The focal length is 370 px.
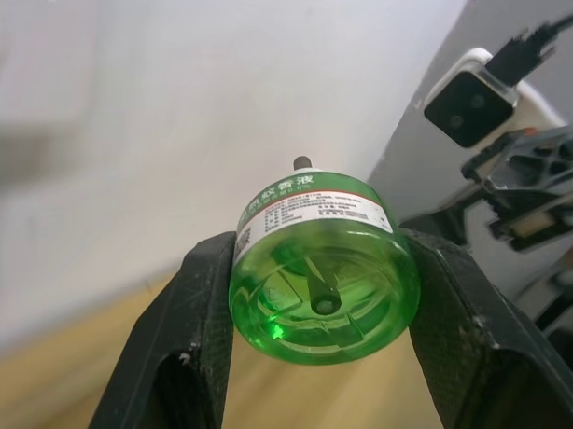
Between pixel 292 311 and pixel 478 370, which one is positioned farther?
pixel 292 311

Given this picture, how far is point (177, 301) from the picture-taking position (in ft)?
0.220

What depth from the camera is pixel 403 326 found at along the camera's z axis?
3.34 inches

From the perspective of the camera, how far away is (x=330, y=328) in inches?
3.46

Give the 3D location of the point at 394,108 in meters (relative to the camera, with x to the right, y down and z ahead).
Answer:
(0.189, -0.186, 0.642)

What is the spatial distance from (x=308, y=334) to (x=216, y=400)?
0.029 meters

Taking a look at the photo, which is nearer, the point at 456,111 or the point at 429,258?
the point at 429,258

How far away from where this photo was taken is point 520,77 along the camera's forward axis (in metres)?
0.185

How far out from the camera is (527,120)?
0.188m

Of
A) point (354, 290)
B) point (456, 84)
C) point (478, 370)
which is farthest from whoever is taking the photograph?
point (456, 84)

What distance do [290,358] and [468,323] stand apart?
0.045 m

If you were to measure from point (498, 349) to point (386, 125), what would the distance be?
0.645 metres

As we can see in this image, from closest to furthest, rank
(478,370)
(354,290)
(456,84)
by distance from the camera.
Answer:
(478,370), (354,290), (456,84)

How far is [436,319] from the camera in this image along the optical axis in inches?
2.86

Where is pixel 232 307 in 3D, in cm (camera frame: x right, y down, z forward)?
(-1.2, 2.1, 8.3)

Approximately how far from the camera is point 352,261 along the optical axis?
0.256 feet

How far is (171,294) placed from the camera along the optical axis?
0.228ft

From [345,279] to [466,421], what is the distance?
0.034 metres

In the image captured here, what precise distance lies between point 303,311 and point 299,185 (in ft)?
0.098

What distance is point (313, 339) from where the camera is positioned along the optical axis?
89 mm

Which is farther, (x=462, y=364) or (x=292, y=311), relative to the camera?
(x=292, y=311)

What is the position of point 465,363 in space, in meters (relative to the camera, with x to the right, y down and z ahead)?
(0.030, 0.025, 0.061)
